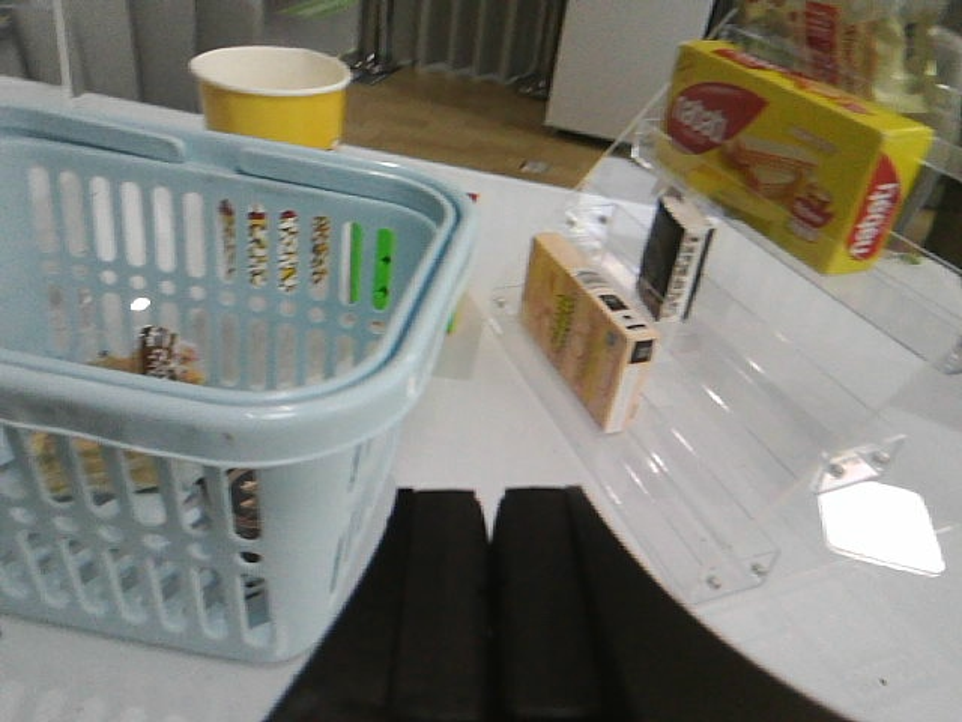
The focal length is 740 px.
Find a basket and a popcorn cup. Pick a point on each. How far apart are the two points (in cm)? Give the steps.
Basket: at (346, 286), depth ≈ 43.7 cm
Popcorn cup: at (265, 91), depth ≈ 52.2 cm
Offset across the image ≈ 16.0 cm
Depth offset = 52.2 − 43.7 = 8.5 cm
Total distance = √(offset across the image² + depth offset²) = √(16.0² + 8.5²) = 18.1 cm
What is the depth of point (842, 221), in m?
0.427
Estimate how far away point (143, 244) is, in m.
0.461
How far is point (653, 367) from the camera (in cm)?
50.0
